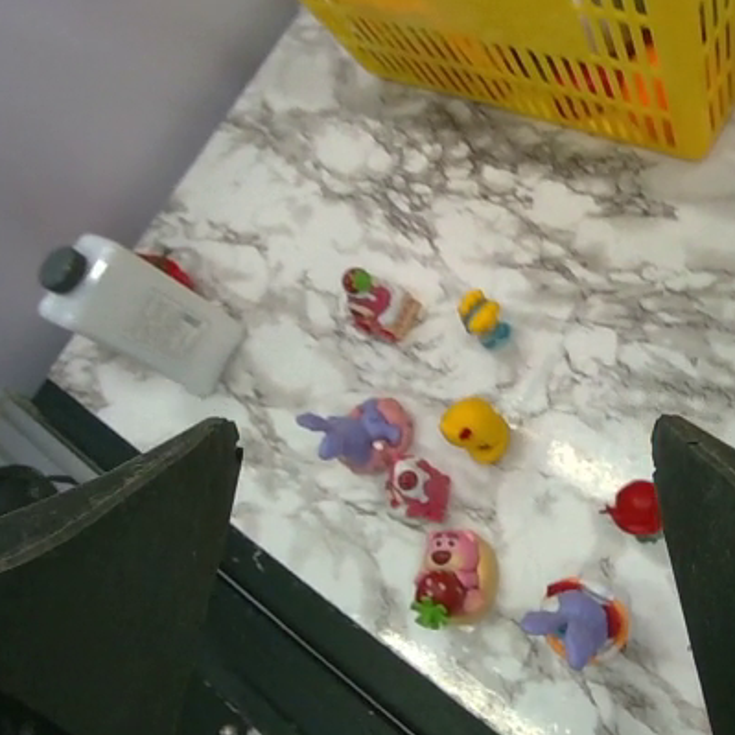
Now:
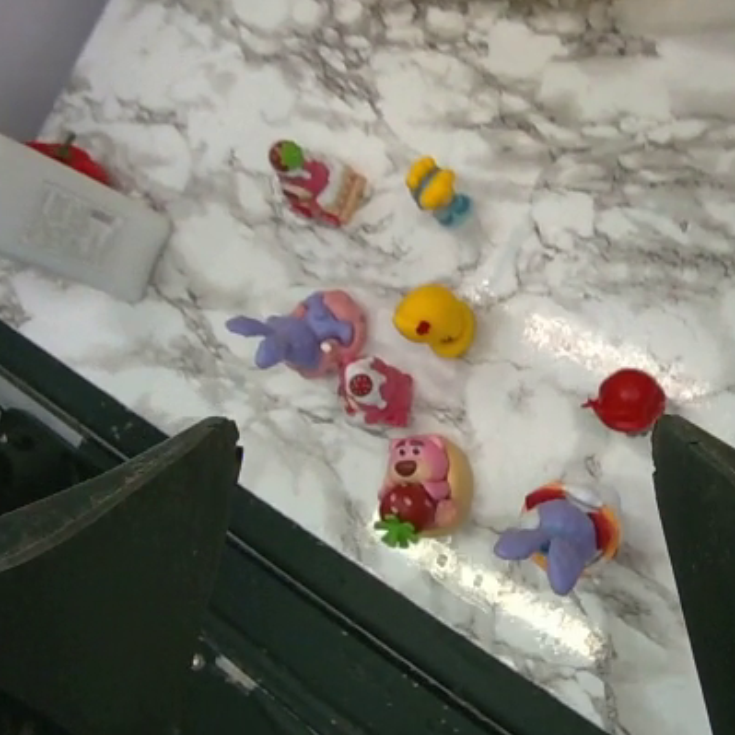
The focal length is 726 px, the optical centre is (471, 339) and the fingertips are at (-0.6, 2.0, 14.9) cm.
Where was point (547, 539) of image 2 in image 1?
[565, 622]
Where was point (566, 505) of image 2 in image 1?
[582, 596]
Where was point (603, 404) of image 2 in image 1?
[619, 510]
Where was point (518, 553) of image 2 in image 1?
[539, 630]
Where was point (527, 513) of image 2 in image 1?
[548, 599]
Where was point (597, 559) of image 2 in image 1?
[608, 647]
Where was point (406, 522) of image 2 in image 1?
[439, 604]
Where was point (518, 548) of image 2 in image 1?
[539, 626]
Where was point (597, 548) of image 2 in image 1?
[609, 636]
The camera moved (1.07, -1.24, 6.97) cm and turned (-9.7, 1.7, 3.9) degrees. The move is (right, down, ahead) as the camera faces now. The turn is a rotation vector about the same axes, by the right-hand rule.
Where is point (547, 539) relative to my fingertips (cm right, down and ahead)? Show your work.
In image 1: (565, 622)
Lens distortion: small
Without the rotation = (565, 622) rotated by (9.7, -1.7, -3.9) degrees = (553, 481)
Disparity in y = 481 - 539 = -58 px
Pixels from centre = 481 - 339 = 142 px
Depth = (focal length × move down - pixels from centre × move ahead) / disparity = (726 × (-1.24) - 142 × 6.97) / (-58) = (-900.24 - 989.74) / (-58) = -1889.98 / (-58) = 32.6 cm
Right of the camera = (x - centre x) × depth / focal length = (547 - 471) × 32.6 / 726 = 3.4 cm
Down from the camera = (y - centre y) × depth / focal length = (539 - 339) × 32.6 / 726 = 9.0 cm
Offset = (right, down, depth) - fingertips = (3.4, 9.0, 32.6) - (-0.6, 2.0, 14.9) = (4.0, 7.0, 17.7) cm
Would the fingertips close on that exact spot? no
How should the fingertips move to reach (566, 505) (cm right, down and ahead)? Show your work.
In image 1: (582, 596)
Lens distortion: small
Without the rotation = (582, 596) rotated by (9.7, -1.7, -3.9) degrees = (568, 457)
Disparity in y = 457 - 505 = -48 px
Pixels from centre = 457 - 339 = 118 px
Depth = (focal length × move down - pixels from centre × move ahead) / disparity = (726 × (-1.24) - 118 × 6.97) / (-48) = (-900.24 - 822.46) / (-48) = -1722.7 / (-48) = 35.9 cm
Right of the camera = (x - centre x) × depth / focal length = (566 - 471) × 35.9 / 726 = 4.7 cm
Down from the camera = (y - centre y) × depth / focal length = (505 - 339) × 35.9 / 726 = 8.2 cm
Offset = (right, down, depth) - fingertips = (4.7, 8.2, 35.9) - (-0.6, 2.0, 14.9) = (5.3, 6.2, 21.0) cm
Would the fingertips close on that exact spot? no
